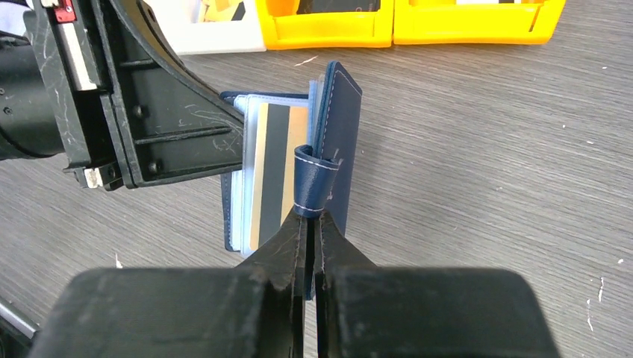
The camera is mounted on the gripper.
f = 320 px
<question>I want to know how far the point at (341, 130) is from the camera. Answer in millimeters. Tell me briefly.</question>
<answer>The camera is separated from the point at (341, 130) by 145 millimeters.</answer>
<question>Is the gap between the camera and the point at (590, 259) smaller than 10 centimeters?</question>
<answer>no</answer>
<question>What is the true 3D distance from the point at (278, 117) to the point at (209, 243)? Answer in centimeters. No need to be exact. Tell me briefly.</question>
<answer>distance from the point at (278, 117) to the point at (209, 243) is roughly 19 centimeters</answer>
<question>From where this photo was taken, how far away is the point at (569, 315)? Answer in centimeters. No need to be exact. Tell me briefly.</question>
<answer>Measured from the camera, the point at (569, 315) is 23 centimeters away.</answer>
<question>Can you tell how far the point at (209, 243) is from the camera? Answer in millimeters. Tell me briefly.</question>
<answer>The camera is separated from the point at (209, 243) by 317 millimeters.</answer>
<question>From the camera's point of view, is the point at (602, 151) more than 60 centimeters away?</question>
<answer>no</answer>
